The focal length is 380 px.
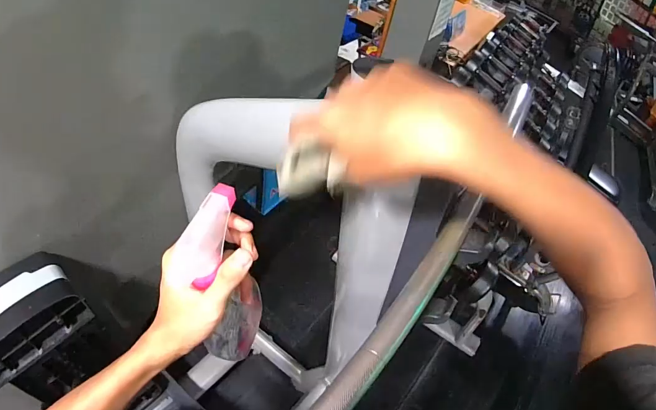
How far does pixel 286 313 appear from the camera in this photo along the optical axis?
1.588 m

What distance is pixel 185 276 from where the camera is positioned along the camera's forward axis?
272mm

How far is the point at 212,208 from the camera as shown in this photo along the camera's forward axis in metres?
0.269

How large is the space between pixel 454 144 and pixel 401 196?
20.8 centimetres

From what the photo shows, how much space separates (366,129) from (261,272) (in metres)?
1.517

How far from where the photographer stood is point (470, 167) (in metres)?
0.209

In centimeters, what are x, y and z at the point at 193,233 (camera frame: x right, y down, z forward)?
(-9.5, 2.2, 26.1)

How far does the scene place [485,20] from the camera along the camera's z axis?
1.987 meters

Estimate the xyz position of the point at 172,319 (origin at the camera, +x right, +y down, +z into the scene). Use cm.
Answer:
(-12.1, 9.4, 27.7)

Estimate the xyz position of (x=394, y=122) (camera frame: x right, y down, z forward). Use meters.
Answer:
(0.039, -0.047, 0.216)

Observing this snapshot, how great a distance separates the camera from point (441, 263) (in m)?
0.394

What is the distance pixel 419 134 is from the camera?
0.211 metres

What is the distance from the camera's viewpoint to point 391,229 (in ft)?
1.515

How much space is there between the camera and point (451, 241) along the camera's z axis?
0.419 metres
